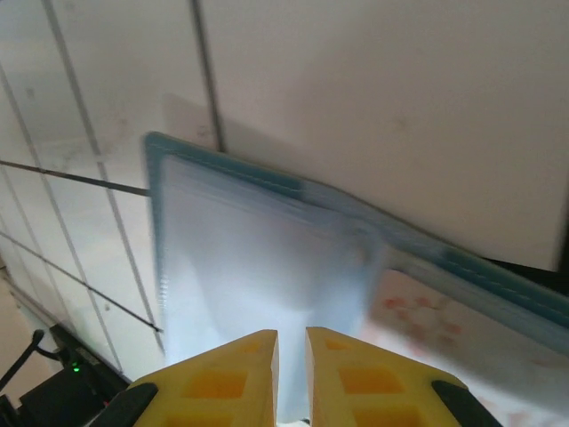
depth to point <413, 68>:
3.0in.
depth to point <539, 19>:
2.4in.
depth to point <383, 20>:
3.0in.
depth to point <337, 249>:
4.0in.
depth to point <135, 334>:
10.3in.
